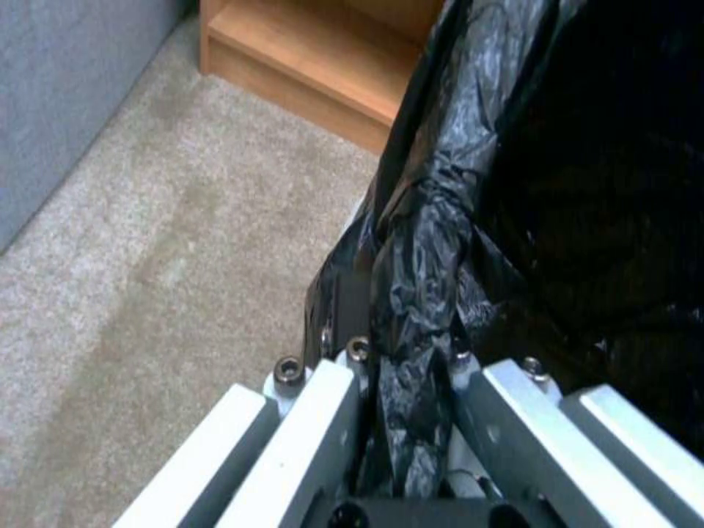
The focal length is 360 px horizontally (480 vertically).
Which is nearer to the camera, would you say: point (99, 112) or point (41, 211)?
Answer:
point (41, 211)
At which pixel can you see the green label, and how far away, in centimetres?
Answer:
not visible
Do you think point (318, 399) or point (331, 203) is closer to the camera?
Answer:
point (318, 399)
